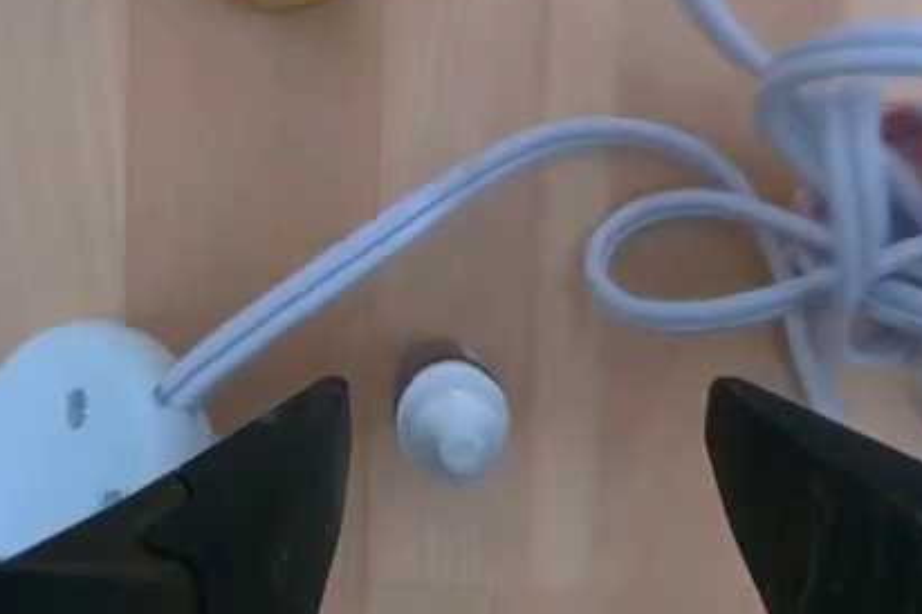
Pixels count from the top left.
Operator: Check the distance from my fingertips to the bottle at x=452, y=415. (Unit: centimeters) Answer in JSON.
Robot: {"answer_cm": 1.1}
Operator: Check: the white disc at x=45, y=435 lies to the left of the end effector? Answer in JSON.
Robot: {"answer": true}
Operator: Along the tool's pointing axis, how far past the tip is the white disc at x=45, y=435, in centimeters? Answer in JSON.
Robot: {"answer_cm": 0.6}
